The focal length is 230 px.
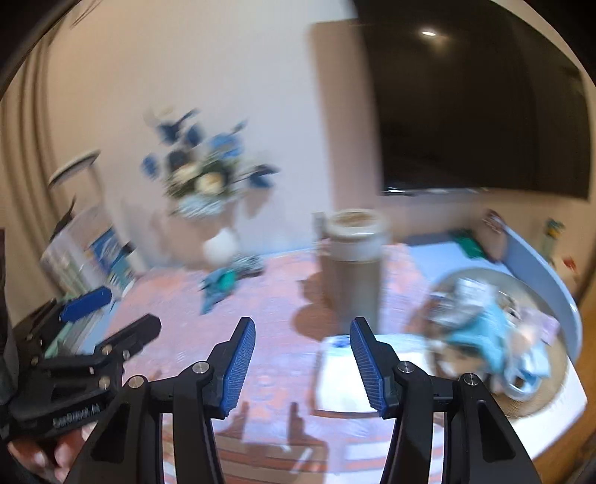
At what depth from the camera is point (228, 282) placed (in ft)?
1.58

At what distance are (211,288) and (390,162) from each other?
451 mm

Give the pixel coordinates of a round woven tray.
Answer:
(519, 289)

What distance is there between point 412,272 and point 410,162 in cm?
22.2

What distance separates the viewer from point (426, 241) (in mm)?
538

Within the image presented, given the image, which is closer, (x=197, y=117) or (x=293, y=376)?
(x=293, y=376)

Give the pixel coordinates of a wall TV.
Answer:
(476, 111)

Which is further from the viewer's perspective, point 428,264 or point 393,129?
point 428,264

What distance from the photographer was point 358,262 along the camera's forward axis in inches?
9.32

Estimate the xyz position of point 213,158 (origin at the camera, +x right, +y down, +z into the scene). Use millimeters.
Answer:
(-192, -234, 442)

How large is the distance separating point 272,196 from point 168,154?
0.938ft

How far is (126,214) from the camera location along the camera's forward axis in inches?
22.43

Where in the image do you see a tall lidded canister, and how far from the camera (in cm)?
(353, 268), 24.2 cm

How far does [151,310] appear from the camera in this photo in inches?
19.12

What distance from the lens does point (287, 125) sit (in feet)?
1.43

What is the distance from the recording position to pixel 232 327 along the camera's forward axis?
1.350ft

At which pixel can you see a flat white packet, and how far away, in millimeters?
(346, 376), 238 millimeters

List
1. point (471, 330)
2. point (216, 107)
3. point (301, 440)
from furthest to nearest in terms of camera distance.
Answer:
1. point (216, 107)
2. point (301, 440)
3. point (471, 330)

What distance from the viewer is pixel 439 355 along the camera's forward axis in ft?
0.74

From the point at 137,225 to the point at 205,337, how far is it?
18.51 inches

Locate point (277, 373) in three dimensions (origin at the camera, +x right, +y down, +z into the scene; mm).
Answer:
(-35, 164, 317)
